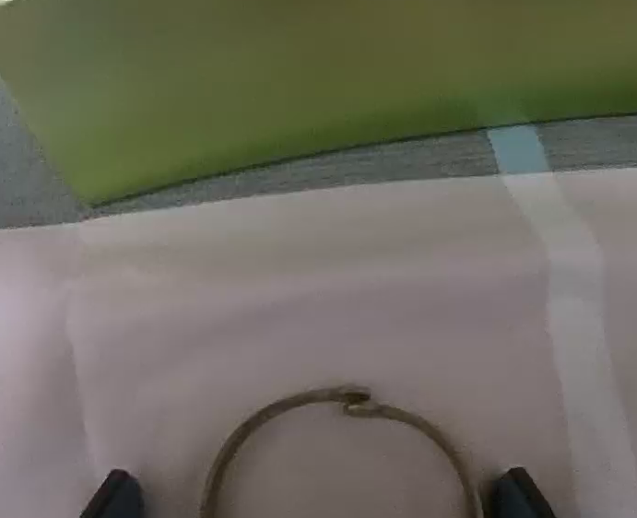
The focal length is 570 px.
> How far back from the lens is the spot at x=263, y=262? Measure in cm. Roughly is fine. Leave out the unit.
14
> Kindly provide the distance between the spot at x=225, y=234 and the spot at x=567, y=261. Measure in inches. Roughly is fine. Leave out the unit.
3
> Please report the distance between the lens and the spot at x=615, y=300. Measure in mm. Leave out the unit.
130
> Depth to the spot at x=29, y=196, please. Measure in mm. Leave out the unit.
149
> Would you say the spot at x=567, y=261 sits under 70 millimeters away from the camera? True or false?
false
